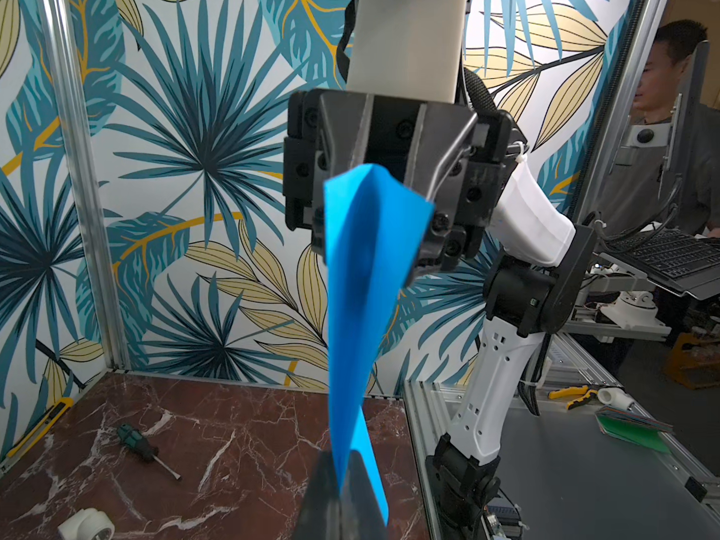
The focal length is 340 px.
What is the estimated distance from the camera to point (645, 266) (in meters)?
0.65

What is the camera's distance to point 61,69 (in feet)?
1.94

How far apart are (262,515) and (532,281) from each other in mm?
522

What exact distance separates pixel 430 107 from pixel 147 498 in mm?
676

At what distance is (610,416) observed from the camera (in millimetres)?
803

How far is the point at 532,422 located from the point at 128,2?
1145 millimetres

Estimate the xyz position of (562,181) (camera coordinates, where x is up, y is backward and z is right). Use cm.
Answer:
(16.9, -72.4, 41.2)

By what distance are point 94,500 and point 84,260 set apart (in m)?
0.46

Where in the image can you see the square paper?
(369, 286)

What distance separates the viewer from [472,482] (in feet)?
1.60

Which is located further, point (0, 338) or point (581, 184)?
point (581, 184)

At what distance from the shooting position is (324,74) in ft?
2.06

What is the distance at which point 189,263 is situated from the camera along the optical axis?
75.4 centimetres

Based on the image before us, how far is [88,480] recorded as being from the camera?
1.748 ft

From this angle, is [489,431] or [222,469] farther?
[222,469]

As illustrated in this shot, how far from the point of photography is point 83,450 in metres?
0.58

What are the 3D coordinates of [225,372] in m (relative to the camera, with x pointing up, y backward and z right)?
(-0.251, -0.857, -0.355)

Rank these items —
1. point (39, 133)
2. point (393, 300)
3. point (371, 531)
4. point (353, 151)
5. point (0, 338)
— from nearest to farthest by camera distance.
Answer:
point (371, 531) < point (393, 300) < point (353, 151) < point (0, 338) < point (39, 133)
